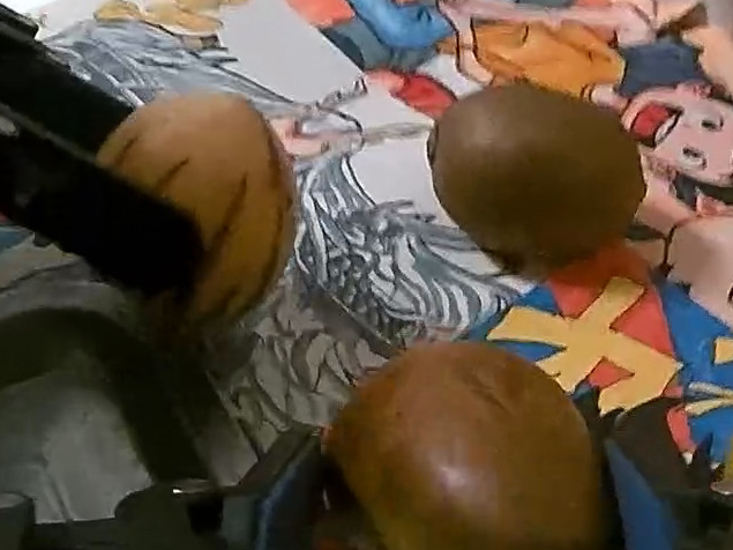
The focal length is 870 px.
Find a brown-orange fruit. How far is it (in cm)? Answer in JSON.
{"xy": [472, 470], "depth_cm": 12.7}
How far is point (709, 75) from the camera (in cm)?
36.6
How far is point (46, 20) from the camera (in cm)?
33.1
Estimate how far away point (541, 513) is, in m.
0.125
